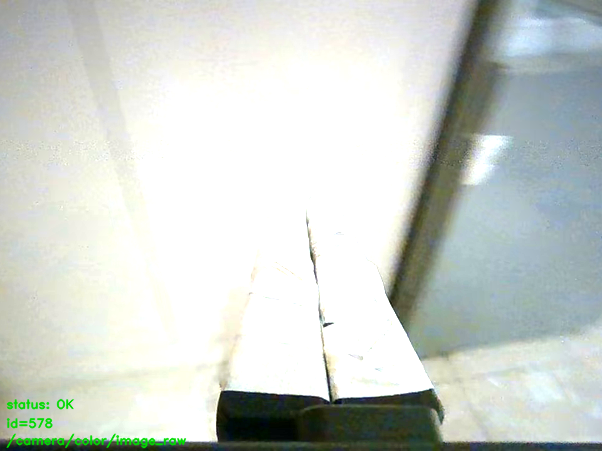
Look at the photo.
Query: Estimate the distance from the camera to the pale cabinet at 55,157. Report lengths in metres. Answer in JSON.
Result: {"value_m": 0.66}
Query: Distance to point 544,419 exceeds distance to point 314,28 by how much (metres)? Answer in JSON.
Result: {"value_m": 0.46}
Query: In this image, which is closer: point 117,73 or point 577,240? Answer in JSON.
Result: {"value": "point 117,73"}
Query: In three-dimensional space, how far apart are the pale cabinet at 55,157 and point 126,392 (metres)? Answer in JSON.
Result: {"value_m": 0.72}
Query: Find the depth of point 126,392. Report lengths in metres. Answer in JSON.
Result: {"value_m": 1.08}
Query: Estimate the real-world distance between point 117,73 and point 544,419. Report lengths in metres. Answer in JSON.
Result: {"value_m": 1.25}
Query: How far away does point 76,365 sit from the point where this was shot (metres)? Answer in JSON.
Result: {"value_m": 1.06}
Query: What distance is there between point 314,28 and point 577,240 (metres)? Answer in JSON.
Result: {"value_m": 0.78}
